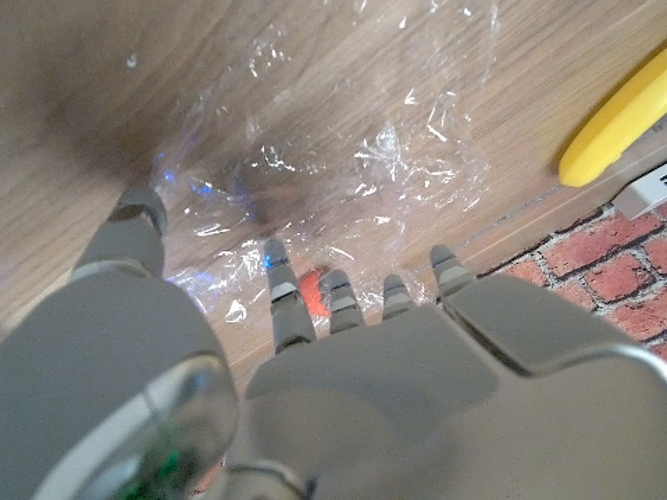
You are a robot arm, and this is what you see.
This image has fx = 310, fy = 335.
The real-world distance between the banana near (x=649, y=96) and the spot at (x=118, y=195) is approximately 35.7 cm.
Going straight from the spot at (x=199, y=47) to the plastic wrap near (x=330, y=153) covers 8.1 cm.
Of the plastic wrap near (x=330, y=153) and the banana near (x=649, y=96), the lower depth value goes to the plastic wrap.
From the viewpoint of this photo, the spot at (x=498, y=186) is 32.6 cm away.
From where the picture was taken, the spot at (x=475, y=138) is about 23.0 cm away.
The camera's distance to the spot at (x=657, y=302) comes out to 58.2 cm.
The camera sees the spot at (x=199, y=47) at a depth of 10.1 cm.
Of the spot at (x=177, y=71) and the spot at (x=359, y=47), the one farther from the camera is the spot at (x=359, y=47).
